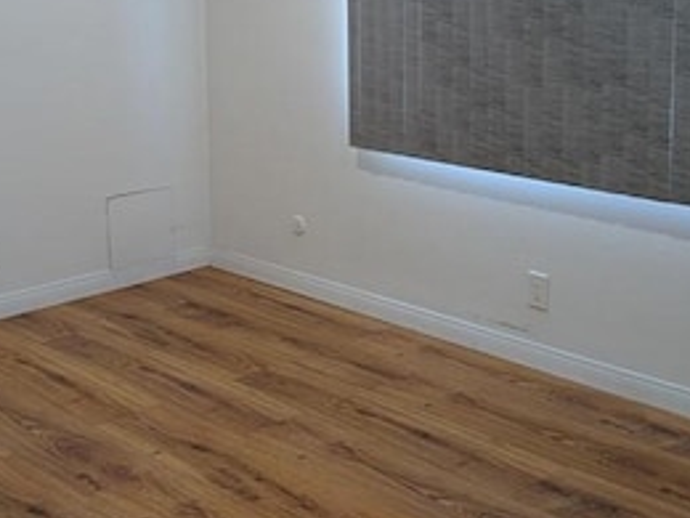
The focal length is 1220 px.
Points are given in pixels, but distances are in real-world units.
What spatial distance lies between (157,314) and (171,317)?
0.22 feet

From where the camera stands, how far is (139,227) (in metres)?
5.40

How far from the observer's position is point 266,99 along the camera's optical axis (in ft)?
17.3

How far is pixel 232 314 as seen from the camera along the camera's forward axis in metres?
5.07

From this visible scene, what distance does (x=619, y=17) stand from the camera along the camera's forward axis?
12.8 ft

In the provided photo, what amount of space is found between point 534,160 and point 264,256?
1633 mm

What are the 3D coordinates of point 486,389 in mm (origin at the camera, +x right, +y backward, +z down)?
(483, -4330, 438)

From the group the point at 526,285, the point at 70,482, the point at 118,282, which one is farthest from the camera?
the point at 118,282

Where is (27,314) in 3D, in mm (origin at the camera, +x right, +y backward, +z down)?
(-1314, -5026, 230)

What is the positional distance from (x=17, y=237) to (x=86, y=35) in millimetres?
892

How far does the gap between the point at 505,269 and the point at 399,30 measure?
3.20 ft

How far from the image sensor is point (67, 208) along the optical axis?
512 centimetres

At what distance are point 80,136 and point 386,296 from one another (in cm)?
145

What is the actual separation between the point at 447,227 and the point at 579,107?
2.75 feet

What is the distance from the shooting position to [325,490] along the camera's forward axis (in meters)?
3.59

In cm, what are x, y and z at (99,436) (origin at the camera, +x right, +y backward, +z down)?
(-78, -392, 56)

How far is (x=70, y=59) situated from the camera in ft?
16.3

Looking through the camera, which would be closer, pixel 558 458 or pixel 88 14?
pixel 558 458

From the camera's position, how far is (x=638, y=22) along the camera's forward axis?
3.86m

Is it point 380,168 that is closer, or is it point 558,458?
point 558,458

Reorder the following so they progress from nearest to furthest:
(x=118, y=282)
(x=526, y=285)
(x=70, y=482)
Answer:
(x=70, y=482), (x=526, y=285), (x=118, y=282)

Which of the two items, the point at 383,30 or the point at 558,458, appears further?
the point at 383,30

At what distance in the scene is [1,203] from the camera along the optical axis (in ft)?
16.0
